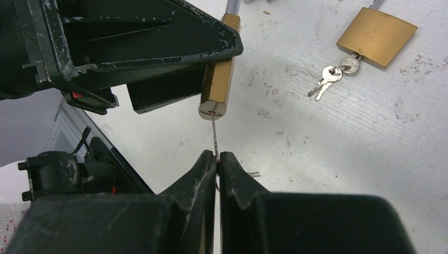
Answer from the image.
(1) The key at column 328, row 78 would linger in the frame longest under a pan in which direction, right or left?
Solution: right
(2) Would the brass padlock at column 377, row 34 mostly fit inside a crop of the image's right half?
Solution: yes
(3) Which way should the wrist camera pan, left or right, to bring the brass padlock to the middle of the image?
Solution: right
